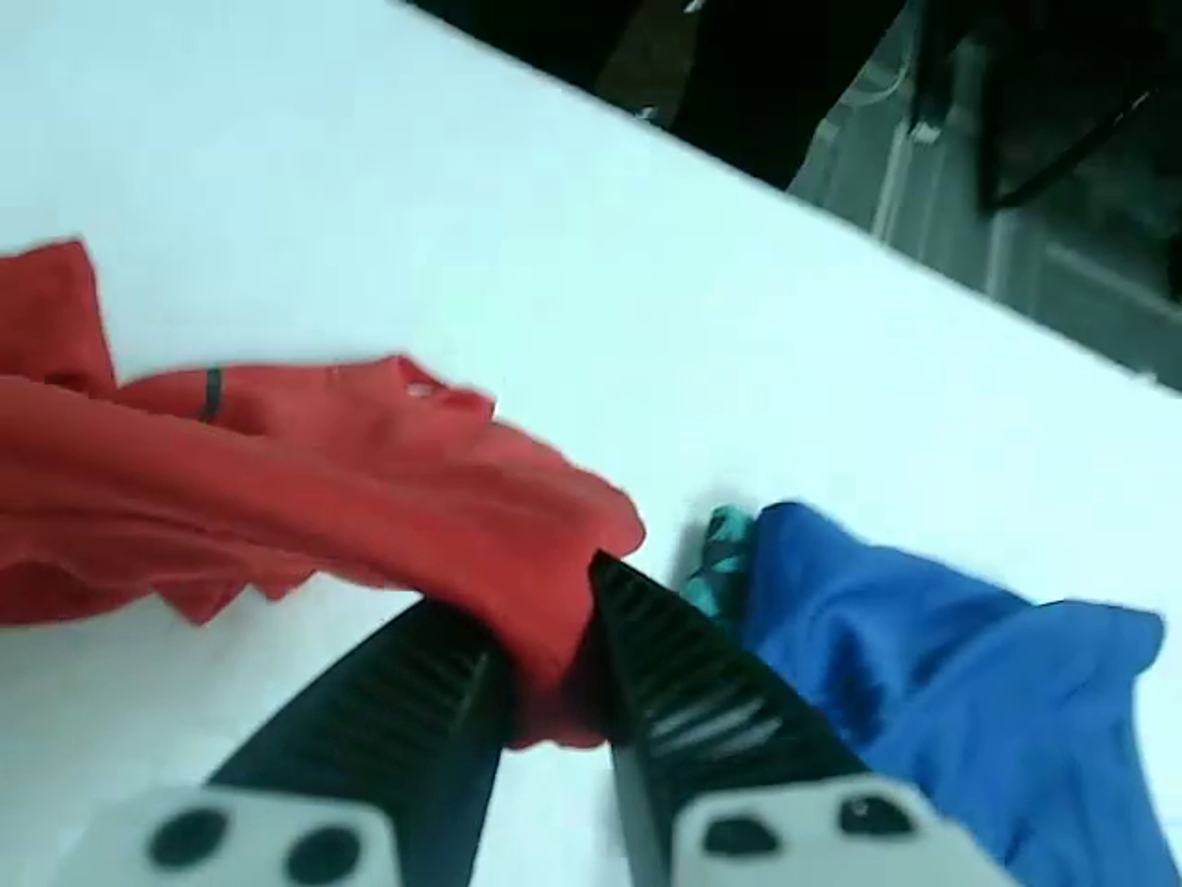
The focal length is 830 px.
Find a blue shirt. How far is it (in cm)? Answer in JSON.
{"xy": [924, 666], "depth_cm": 28.3}
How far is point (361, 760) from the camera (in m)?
0.086
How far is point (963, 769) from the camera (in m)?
0.272
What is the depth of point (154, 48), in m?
0.358
